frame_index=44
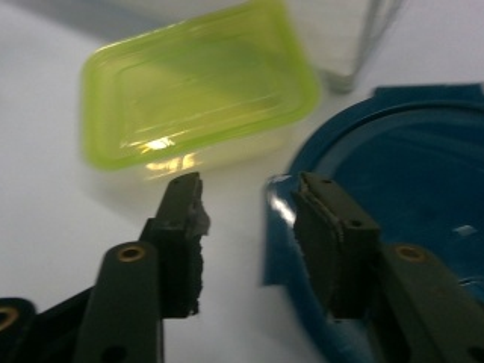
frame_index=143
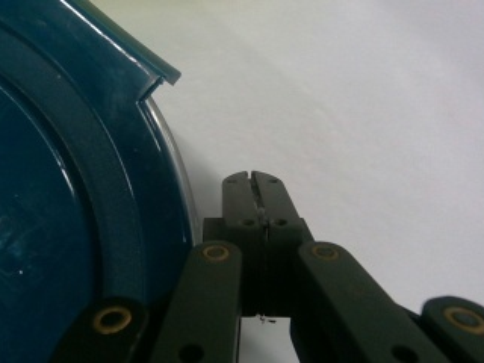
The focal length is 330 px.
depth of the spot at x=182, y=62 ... 15.0 centimetres
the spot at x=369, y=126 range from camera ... 15.6 centimetres
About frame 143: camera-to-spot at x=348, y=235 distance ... 15.5 centimetres
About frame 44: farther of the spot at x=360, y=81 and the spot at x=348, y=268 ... The spot at x=360, y=81
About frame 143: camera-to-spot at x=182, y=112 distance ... 15.0 centimetres
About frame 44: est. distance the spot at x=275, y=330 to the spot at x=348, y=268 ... 13.6 centimetres
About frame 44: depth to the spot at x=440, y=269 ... 6.7 centimetres
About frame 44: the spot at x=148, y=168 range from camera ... 25.0 centimetres
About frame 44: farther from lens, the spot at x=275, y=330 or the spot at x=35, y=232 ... The spot at x=35, y=232
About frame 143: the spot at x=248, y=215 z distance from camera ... 8.6 centimetres
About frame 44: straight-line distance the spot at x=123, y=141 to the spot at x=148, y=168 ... 3.8 centimetres
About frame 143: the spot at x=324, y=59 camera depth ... 15.4 centimetres
